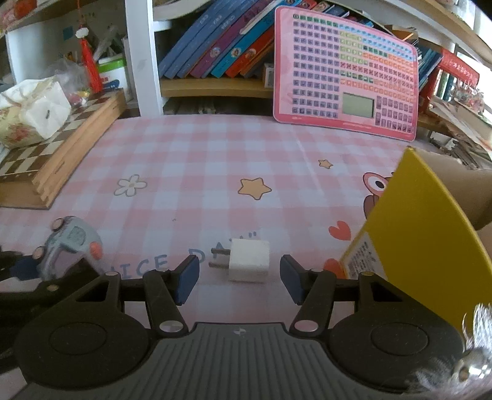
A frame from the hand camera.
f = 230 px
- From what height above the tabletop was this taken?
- 6.6 inches
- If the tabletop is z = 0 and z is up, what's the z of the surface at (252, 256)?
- 1.0 inches
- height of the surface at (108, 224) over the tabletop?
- 0.0 inches
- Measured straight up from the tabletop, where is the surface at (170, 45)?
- 4.6 inches
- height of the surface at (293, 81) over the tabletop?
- 2.7 inches
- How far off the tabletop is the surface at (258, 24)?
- 6.3 inches
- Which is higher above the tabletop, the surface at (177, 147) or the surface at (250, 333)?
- the surface at (250, 333)
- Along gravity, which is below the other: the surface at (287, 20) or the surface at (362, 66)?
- the surface at (362, 66)
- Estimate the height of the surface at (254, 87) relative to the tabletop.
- 1.5 inches
